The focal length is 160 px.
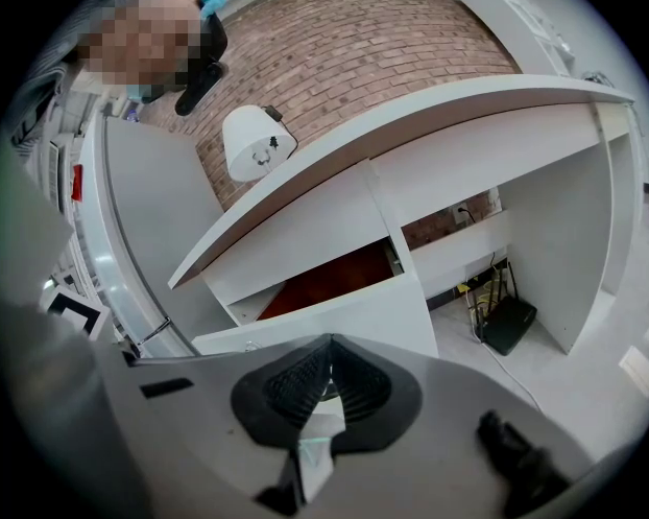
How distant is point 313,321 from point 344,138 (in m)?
0.12

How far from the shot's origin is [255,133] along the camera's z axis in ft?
1.04

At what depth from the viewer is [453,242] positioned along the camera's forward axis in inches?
19.48

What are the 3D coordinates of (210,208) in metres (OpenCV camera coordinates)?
(-0.555, -0.242, 0.653)

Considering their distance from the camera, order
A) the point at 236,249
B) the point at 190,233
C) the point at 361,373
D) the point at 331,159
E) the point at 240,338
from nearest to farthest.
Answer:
the point at 361,373 < the point at 331,159 < the point at 240,338 < the point at 236,249 < the point at 190,233

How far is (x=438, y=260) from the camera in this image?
0.53m

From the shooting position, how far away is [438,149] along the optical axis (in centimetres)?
11.4

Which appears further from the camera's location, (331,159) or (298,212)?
(298,212)

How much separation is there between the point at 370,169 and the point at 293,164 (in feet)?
0.26

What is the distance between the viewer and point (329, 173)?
12.9 centimetres

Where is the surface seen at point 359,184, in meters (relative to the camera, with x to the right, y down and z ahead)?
(0.033, -0.073, 0.141)

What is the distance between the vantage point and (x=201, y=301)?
0.47 meters

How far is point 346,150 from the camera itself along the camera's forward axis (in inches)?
3.65

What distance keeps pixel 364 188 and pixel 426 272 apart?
1.865 feet

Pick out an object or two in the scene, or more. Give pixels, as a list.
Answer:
- black box (509, 323)
- brick wall (351, 42)

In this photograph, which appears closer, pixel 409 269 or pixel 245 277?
pixel 409 269

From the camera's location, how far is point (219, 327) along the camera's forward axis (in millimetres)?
483

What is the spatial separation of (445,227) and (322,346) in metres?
0.84
